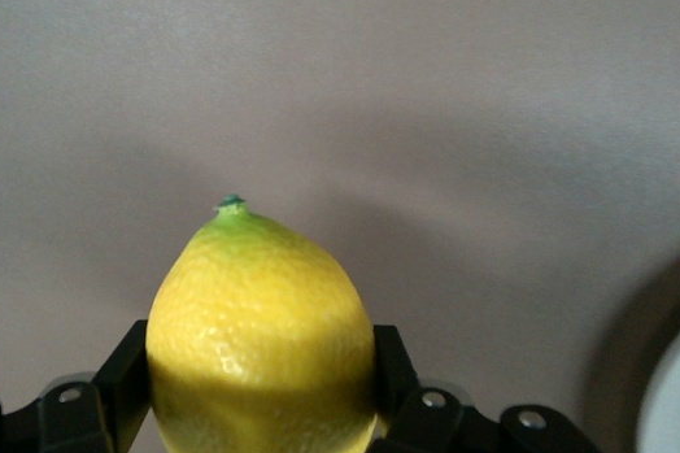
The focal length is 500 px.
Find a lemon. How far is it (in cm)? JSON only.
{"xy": [260, 332], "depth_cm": 12.0}
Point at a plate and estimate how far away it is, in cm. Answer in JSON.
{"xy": [672, 430], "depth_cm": 23.4}
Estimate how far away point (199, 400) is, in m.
0.121
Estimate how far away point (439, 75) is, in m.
0.227
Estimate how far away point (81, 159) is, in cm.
24.3
